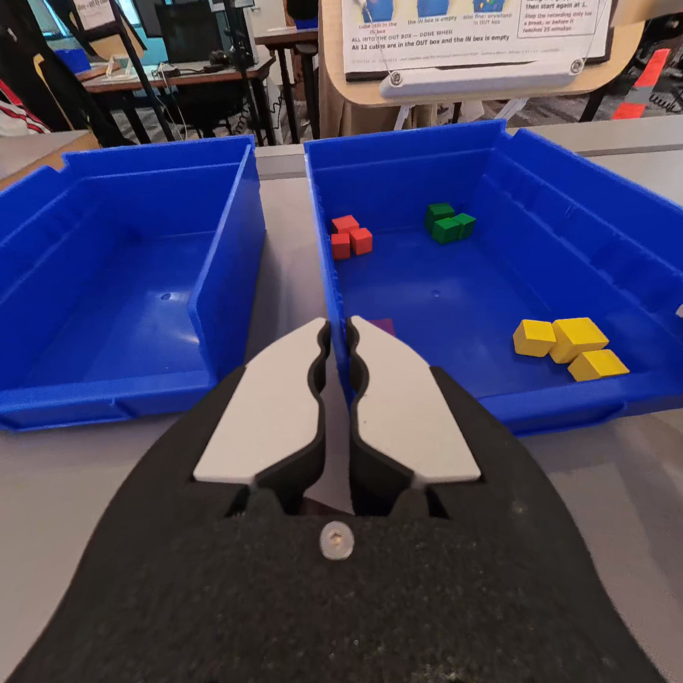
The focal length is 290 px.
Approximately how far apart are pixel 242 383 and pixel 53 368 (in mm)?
270

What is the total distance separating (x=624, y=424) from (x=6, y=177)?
31.43 inches

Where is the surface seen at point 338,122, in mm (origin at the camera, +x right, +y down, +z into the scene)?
(-16, -1063, 1393)

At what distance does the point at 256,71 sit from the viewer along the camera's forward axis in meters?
1.768

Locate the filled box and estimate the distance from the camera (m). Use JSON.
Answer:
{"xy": [406, 165], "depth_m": 0.310}

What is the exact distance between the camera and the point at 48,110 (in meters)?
0.953

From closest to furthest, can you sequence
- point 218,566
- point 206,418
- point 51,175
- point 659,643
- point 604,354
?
1. point 218,566
2. point 206,418
3. point 659,643
4. point 604,354
5. point 51,175

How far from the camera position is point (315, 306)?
0.931 ft

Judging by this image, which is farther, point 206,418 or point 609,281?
point 609,281

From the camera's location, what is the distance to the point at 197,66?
76.57 inches

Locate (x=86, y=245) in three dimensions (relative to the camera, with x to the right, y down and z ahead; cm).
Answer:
(-28.4, -10.7, 31.9)

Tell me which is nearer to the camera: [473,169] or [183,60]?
[473,169]

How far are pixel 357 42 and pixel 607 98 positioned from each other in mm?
4731

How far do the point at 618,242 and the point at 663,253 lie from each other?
27 millimetres

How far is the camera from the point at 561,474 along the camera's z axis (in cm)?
17.3

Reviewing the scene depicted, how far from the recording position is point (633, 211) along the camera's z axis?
0.620 feet

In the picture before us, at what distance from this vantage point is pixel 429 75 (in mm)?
304

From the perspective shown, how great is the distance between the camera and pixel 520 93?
32.6 cm
